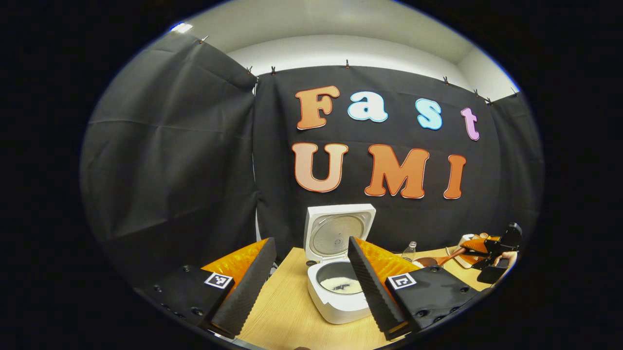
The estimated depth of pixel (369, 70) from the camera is 76.4 cm.
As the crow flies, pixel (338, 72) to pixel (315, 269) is 124.2 cm.
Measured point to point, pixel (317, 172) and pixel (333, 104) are 48.6 cm apart.
